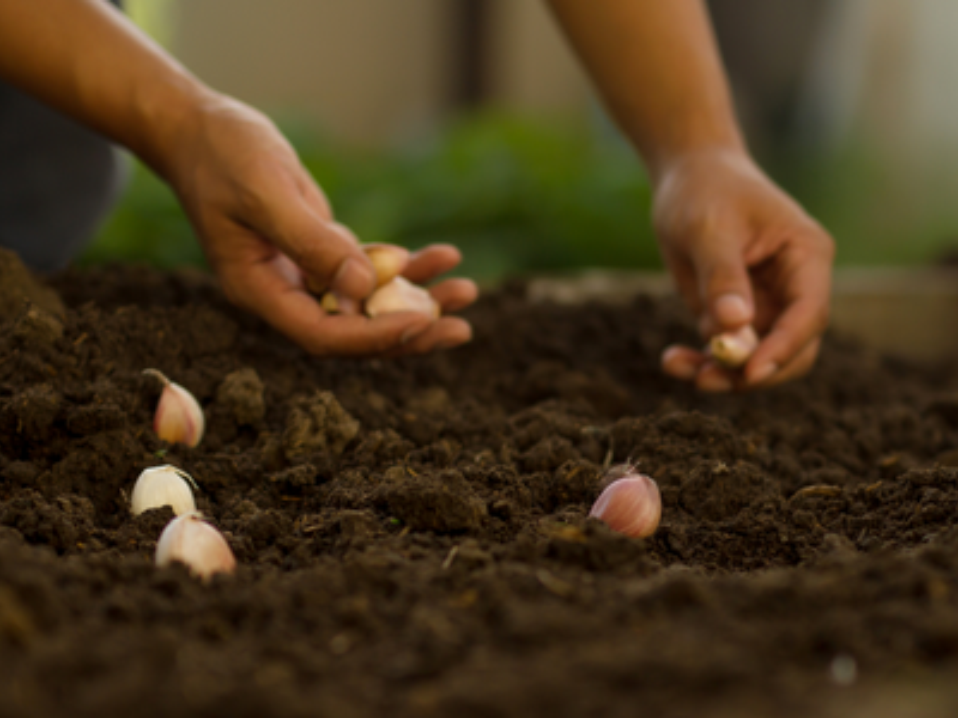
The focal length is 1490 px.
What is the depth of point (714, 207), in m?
0.71
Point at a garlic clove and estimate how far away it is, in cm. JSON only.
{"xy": [195, 546], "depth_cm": 48.8}
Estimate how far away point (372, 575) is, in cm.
46.6
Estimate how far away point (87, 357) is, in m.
0.62
